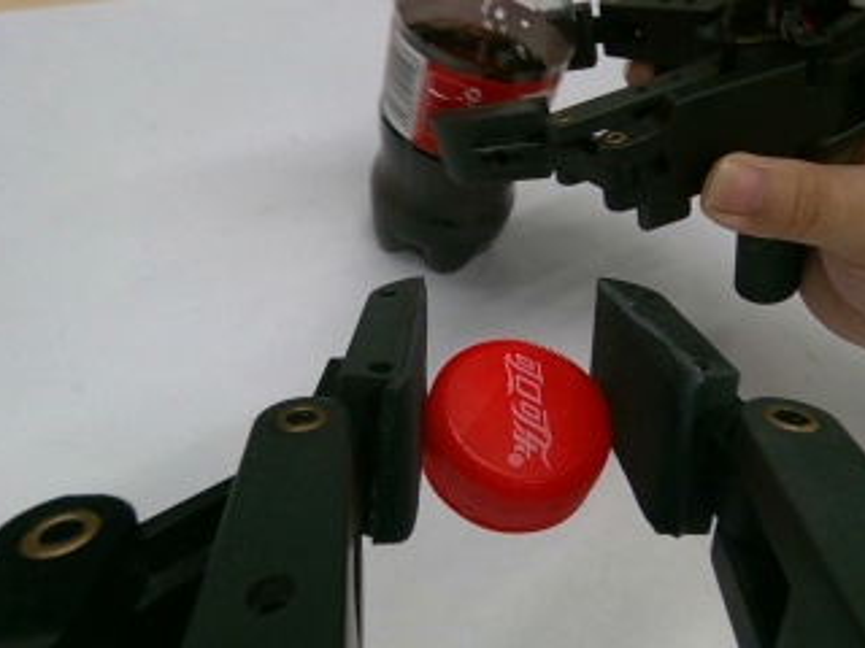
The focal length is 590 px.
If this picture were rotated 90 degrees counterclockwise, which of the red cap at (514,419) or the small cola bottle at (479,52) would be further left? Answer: The small cola bottle
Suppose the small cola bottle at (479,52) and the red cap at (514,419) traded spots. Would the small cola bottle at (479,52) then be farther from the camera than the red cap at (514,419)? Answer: No
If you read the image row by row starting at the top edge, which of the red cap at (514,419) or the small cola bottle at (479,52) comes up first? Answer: The small cola bottle
